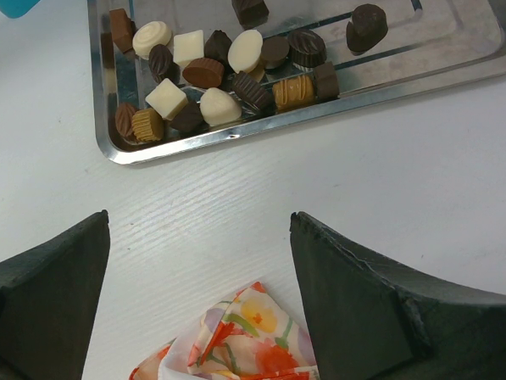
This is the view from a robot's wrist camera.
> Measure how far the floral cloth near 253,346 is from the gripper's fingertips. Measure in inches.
About 5.7 inches
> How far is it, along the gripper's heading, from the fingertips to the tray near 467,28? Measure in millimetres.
About 178 millimetres
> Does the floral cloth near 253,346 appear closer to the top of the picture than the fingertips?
No
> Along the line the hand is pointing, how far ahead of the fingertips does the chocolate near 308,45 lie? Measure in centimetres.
About 18.2 centimetres
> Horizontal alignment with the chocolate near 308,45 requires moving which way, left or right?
Right
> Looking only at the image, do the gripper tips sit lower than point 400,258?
No
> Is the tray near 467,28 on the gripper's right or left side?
Right
